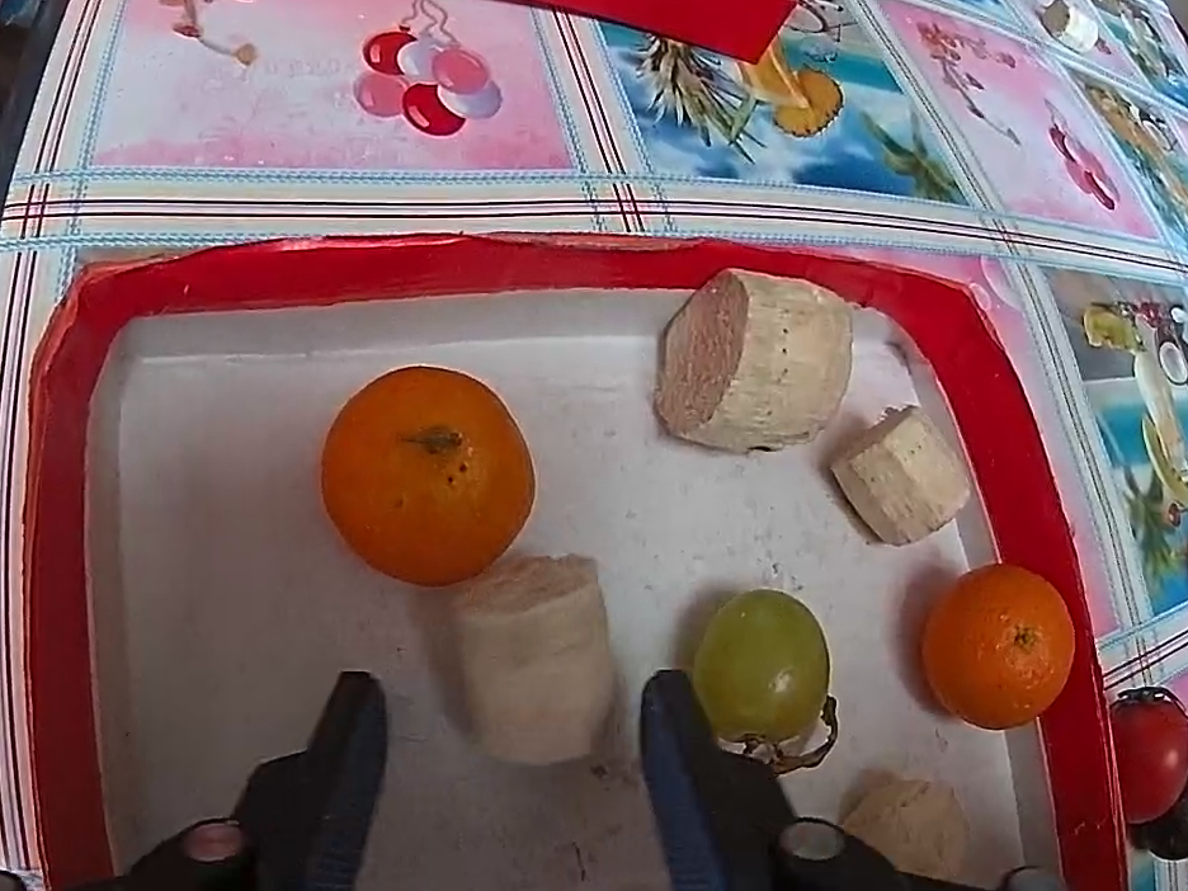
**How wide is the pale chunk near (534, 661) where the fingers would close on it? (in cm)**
2.6 cm

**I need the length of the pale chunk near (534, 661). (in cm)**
3.6 cm

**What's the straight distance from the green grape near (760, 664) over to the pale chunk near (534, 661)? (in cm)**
3.9 cm

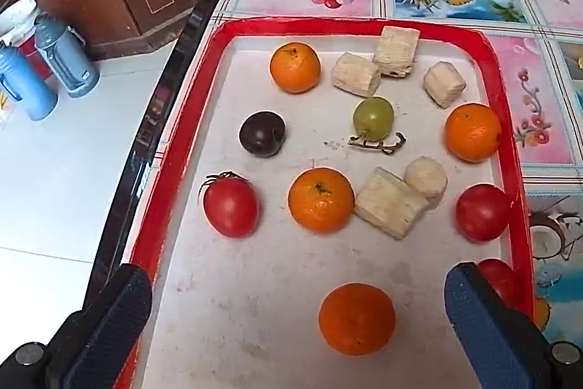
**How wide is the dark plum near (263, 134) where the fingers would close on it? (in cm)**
2.8 cm

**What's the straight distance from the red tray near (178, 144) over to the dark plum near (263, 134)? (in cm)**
5.4 cm

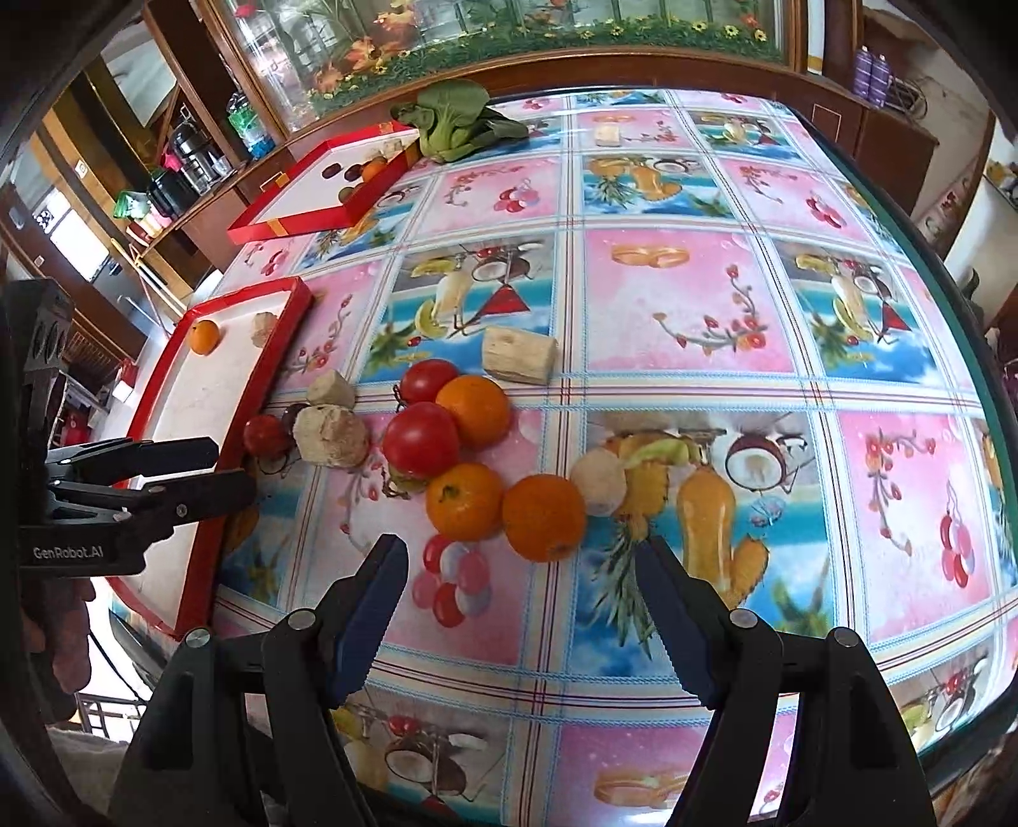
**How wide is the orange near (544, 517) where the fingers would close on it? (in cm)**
3.3 cm

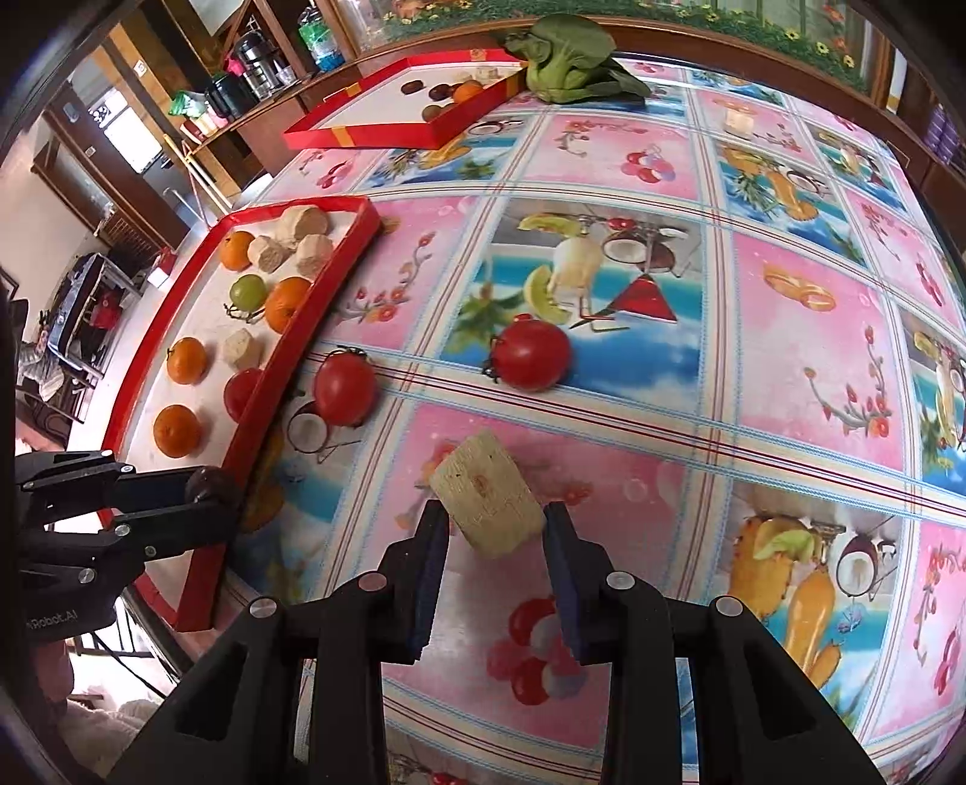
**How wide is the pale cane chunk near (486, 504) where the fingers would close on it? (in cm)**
2.5 cm

